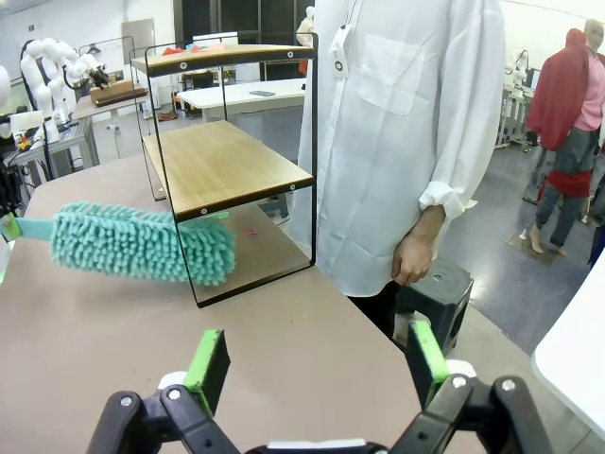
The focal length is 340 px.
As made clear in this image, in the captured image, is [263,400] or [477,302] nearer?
[263,400]

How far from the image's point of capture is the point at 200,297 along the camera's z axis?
0.510m

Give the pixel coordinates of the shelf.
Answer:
[227, 165]

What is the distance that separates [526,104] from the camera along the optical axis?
3474 millimetres

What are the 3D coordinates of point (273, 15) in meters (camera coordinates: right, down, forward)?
(-0.679, -5.008, 6.587)

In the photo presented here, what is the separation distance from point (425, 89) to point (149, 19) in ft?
20.723

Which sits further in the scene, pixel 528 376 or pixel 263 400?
pixel 528 376

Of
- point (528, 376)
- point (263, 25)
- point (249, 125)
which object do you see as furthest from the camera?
point (263, 25)

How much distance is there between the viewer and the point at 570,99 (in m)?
1.388

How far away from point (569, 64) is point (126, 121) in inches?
181.82

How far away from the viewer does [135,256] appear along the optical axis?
438 mm

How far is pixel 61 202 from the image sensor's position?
787mm

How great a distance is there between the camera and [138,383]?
0.373 metres

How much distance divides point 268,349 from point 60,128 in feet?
9.061

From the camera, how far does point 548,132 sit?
5.132 ft

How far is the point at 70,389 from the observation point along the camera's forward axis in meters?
0.349

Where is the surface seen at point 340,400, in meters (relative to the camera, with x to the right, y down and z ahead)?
(0.044, 0.192, 0.366)

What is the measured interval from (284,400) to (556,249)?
2.439 meters
